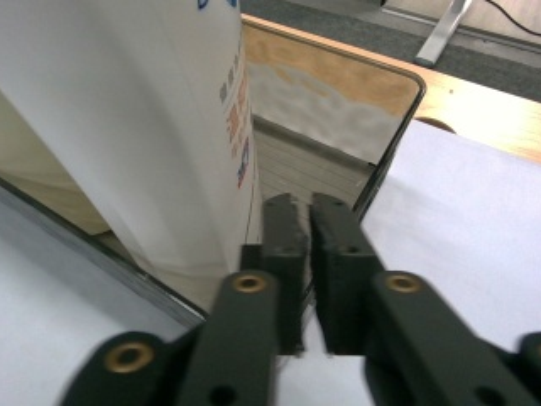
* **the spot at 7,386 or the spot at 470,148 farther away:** spot at 470,148
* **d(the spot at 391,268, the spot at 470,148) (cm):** 11.2
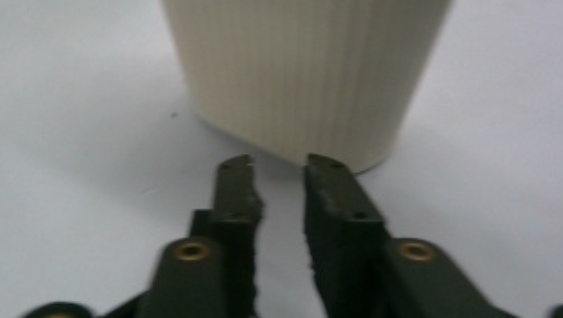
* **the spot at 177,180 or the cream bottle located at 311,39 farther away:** spot at 177,180
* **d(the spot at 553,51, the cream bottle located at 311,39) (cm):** 14.8
